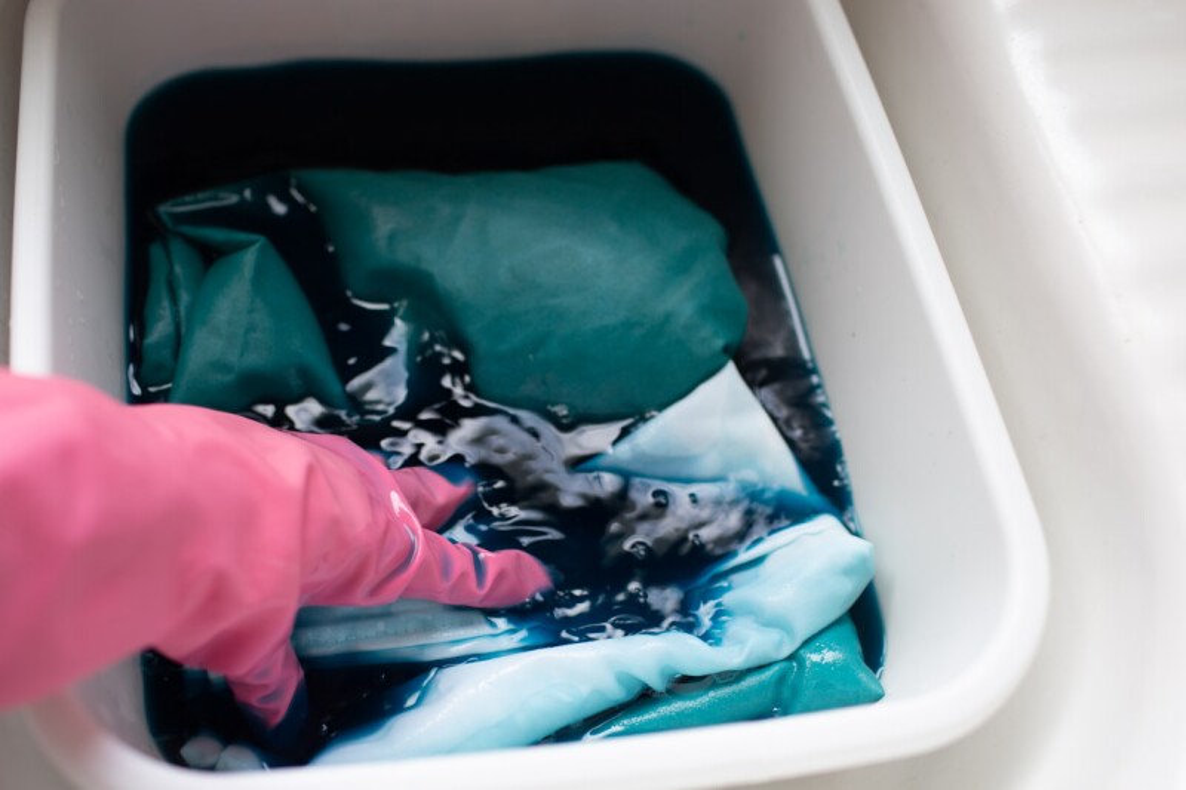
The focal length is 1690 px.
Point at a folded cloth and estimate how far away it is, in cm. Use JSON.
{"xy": [638, 663], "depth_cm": 72.3}
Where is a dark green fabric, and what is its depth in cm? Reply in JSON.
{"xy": [549, 279], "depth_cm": 80.9}
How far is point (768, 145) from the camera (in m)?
0.88
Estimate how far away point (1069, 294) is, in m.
0.72
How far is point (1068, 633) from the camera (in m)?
0.72
